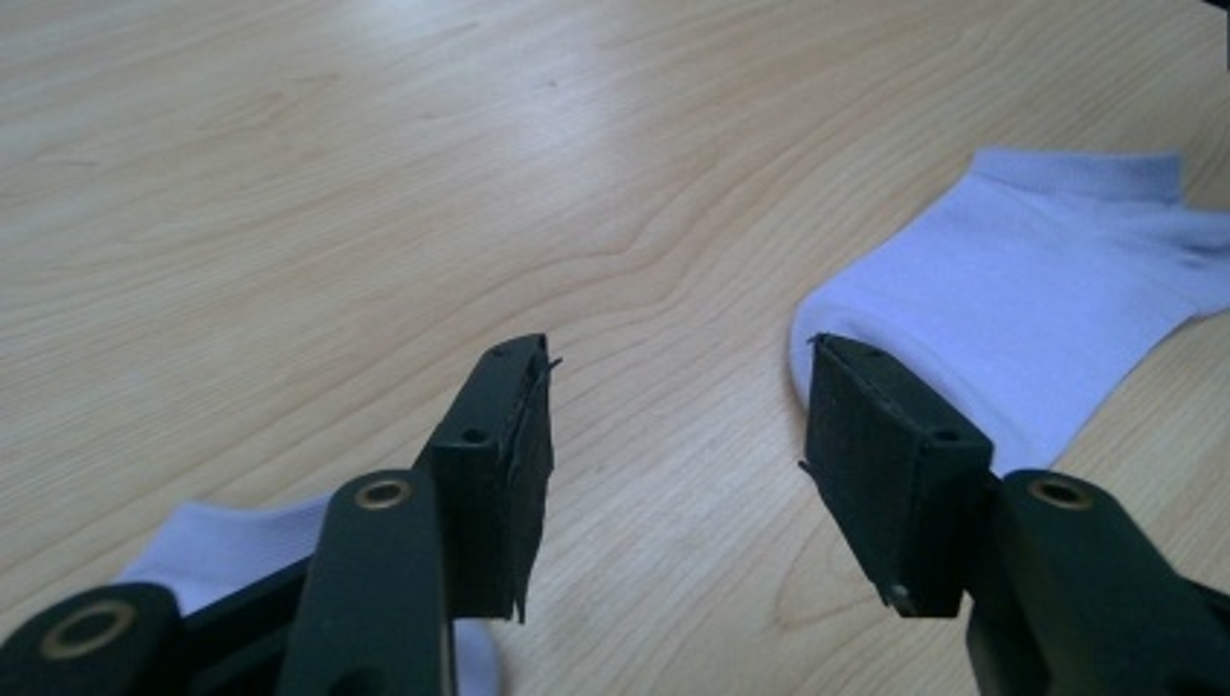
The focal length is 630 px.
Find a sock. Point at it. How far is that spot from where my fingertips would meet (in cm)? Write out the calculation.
Where the fingertips would meet: pixel (669, 390), depth: about 11.4 cm
Sock: pixel (1028, 288), depth: about 21.1 cm
Forward = object depth - fingertip depth = 21.1 - 11.4 = 9.7 cm
Right of the fingertips: about 13.0 cm
Down from the fingertips: about -2.8 cm
Distance = sqrt(forward^2 + right^2 + down^2) = sqrt(9.7^2 + 13.0^2 + (-2.8)^2) = 16.5 cm
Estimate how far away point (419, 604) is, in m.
0.053
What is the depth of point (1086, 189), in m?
0.233
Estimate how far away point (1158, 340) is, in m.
0.200
